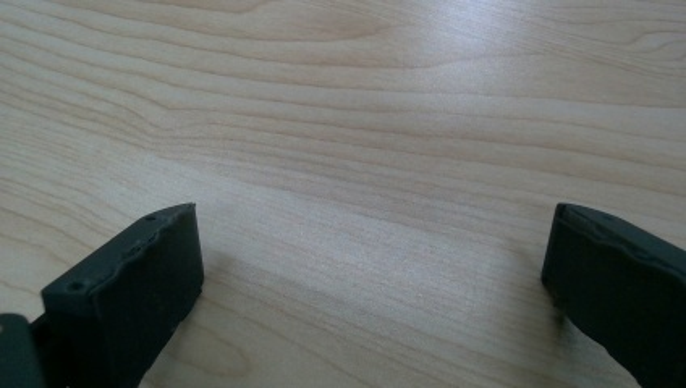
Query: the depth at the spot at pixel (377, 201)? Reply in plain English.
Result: Relative to the camera, the spot at pixel (377, 201) sits at a depth of 10.7 cm.
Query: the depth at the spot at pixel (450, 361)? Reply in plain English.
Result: Relative to the camera, the spot at pixel (450, 361) sits at a depth of 8.6 cm.
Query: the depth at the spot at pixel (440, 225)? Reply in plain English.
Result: Relative to the camera, the spot at pixel (440, 225) sits at a depth of 10.3 cm.
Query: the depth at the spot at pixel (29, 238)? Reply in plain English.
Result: Relative to the camera, the spot at pixel (29, 238) sits at a depth of 10.1 cm.
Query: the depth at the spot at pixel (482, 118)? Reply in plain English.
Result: Relative to the camera, the spot at pixel (482, 118) sits at a depth of 12.1 cm.
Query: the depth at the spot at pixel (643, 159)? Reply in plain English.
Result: Relative to the camera, the spot at pixel (643, 159) sits at a depth of 11.4 cm.
